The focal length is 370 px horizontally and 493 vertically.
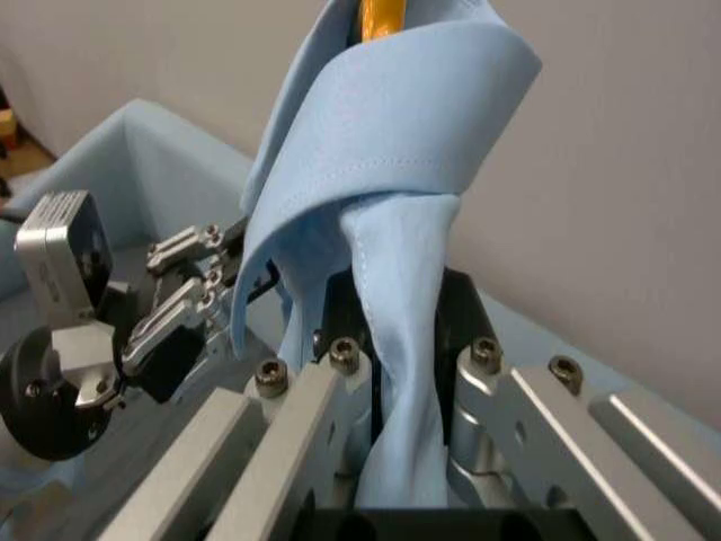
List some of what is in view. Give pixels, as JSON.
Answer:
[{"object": "shirt", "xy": [393, 148]}]

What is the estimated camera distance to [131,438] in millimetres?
808

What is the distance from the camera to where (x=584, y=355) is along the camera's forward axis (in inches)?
24.64
